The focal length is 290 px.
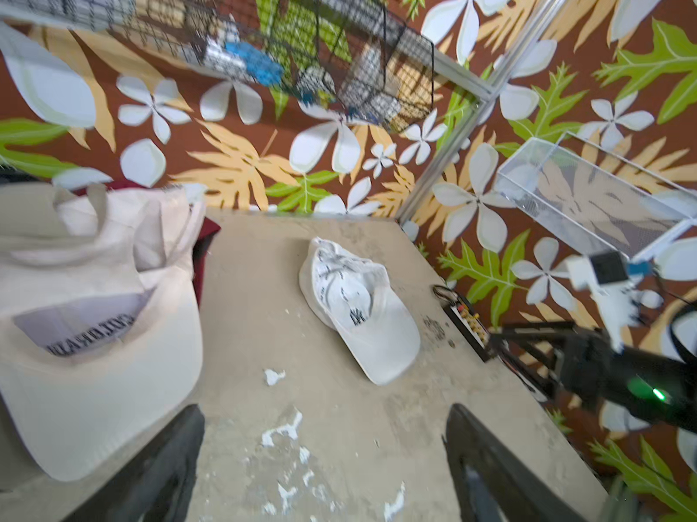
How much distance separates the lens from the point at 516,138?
28.82 inches

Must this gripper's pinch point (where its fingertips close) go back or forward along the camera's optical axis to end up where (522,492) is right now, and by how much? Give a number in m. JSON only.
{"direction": "back", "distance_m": 0.031}

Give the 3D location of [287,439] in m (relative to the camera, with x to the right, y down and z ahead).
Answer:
(-0.077, 0.208, 0.362)

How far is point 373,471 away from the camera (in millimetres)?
390

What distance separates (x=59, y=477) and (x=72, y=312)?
0.473ft

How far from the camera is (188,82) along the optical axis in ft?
1.393

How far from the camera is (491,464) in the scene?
0.074 metres

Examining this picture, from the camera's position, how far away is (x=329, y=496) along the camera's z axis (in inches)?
13.62

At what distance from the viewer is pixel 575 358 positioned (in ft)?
0.959

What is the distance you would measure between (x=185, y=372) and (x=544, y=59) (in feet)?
2.962

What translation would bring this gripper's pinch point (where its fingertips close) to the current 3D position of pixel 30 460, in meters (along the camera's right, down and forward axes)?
(-0.225, 0.087, 0.103)

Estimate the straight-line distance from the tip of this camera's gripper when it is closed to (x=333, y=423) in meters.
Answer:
0.347

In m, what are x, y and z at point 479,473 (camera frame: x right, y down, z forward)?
(0.034, 0.052, 0.081)

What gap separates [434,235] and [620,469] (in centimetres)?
61.2

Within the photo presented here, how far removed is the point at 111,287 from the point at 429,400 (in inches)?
18.95

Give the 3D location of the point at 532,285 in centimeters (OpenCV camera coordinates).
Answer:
(42.9, 5.4, 72.3)

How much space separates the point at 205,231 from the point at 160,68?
23.4 centimetres

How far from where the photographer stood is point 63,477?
0.710 ft

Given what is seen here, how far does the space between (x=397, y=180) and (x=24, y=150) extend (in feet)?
2.516

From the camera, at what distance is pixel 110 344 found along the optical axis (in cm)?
28.7

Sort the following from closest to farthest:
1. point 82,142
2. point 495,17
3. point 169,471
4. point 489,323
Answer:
point 169,471 → point 82,142 → point 495,17 → point 489,323

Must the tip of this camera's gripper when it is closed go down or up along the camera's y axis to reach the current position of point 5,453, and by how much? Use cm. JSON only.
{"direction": "down", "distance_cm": 7.4}

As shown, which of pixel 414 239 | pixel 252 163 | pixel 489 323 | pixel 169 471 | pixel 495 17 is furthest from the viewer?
pixel 414 239

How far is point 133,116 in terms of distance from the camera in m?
0.416

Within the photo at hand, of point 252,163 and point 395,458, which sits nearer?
point 395,458

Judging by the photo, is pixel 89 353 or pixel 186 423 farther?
pixel 89 353

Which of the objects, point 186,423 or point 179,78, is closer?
point 186,423
